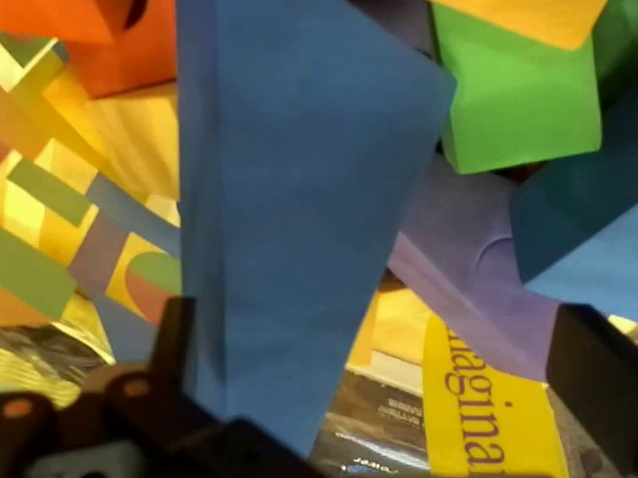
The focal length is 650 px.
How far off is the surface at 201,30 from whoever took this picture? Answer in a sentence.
In camera coordinates, the surface at 201,30 has a depth of 15.2 centimeters.

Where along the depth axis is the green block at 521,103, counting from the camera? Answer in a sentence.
The green block at 521,103 lies at roughly 17.3 centimeters from the camera.

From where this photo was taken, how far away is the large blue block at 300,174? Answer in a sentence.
The distance between the lens and the large blue block at 300,174 is 15.2 centimeters.

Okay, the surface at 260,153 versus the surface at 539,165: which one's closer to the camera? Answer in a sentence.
Between the surface at 260,153 and the surface at 539,165, the one that comes first in depth is the surface at 260,153.

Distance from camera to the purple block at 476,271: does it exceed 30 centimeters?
no

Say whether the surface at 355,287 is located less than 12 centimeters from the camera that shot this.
no

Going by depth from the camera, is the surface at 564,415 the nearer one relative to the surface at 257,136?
no

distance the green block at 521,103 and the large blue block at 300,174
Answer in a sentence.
As the crow flies, the green block at 521,103 to the large blue block at 300,174 is 6.3 centimeters.

